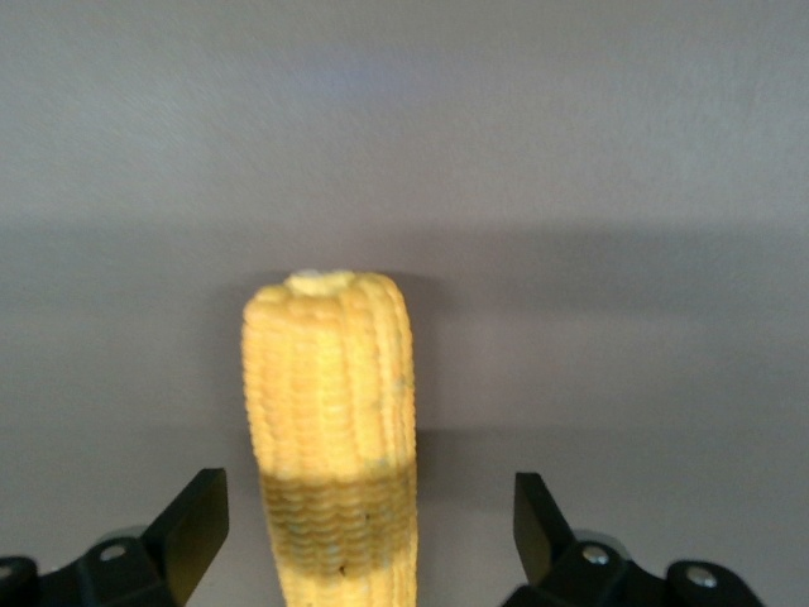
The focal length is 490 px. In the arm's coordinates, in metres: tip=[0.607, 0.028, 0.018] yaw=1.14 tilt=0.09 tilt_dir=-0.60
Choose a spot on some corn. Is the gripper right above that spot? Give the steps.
Corn: at (331, 405)
Where the gripper would land: (375, 483)
Gap right in the image ≈ -0.009 m
Gap up in the image ≈ 0.040 m
Image right, in the arm's axes = (cos(yaw), sin(yaw)) = (cos(1.14), sin(1.14)) = (0.418, 0.909)
Image up, in the arm's axes = (-sin(yaw), cos(yaw)) = (-0.909, 0.418)
Move = gap right × image right + gap up × image up = -0.009 × (0.418, 0.909) + 0.040 × (-0.909, 0.418) = (-0.040, 0.009) m
Target = tip + move = (0.607, 0.028) + (-0.040, 0.009) = (0.567, 0.037) m
Distance to move = √((-0.040)² + 0.009²) = 0.041 m
Lined up (within 0.02 m)? 0.041 ≥ 0.02, so no
